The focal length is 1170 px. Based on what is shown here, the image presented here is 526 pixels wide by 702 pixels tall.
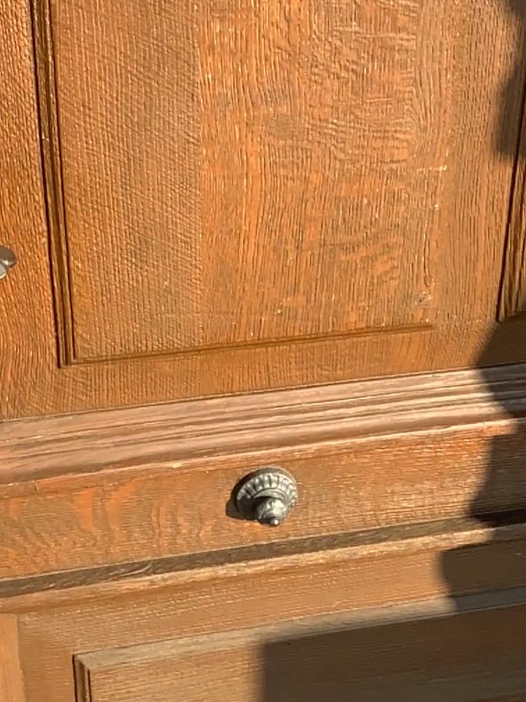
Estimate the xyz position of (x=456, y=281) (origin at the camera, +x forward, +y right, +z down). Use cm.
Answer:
(107, 18, -6)

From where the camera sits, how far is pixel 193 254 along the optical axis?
38.7 inches

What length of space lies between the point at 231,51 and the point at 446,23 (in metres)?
0.18

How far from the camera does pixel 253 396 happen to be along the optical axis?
1077mm

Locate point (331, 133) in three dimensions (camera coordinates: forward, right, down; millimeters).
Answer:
(952, 56, -179)

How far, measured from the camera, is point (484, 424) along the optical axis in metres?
1.12

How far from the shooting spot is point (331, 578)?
122 centimetres

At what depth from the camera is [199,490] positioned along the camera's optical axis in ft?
3.65

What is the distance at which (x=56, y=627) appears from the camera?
116 centimetres

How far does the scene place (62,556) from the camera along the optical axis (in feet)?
3.64

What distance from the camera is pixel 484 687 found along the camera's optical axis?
1341 millimetres

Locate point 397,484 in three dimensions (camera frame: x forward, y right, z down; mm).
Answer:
(1171, 132, 131)

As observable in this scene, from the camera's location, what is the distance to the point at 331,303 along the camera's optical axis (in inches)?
40.7
